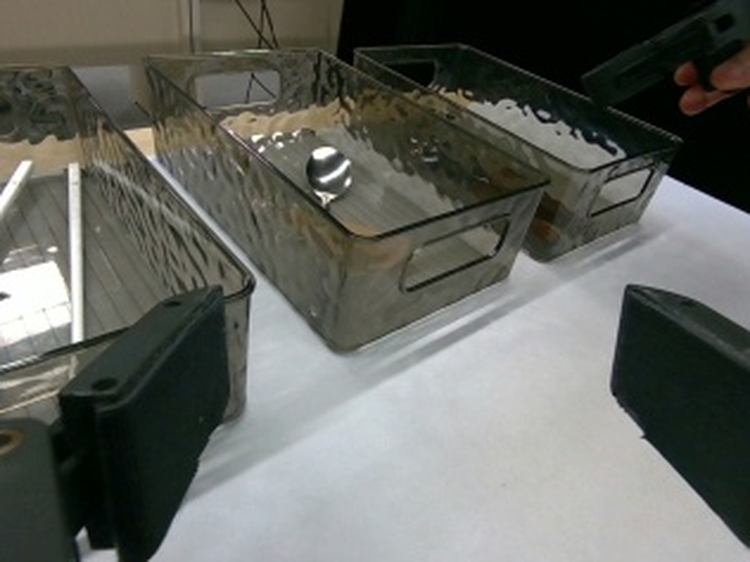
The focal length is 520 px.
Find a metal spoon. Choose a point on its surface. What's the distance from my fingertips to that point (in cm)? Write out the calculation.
Where the fingertips would meet: at (425, 312), depth ~ 11.4 cm
Metal spoon: at (331, 171), depth ~ 39.2 cm
Forward = object depth - fingertip depth = 39.2 - 11.4 = 27.8 cm
Right of the fingertips ~ -4.8 cm
Down from the fingertips ~ -8.9 cm
Straight-line distance = sqrt(forward**2 + right**2 + down**2) = sqrt(27.8**2 + (-4.8)**2 + (-8.9)**2) = 29.6 cm
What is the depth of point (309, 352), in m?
0.275
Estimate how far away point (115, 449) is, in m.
0.060
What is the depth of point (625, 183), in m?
0.388
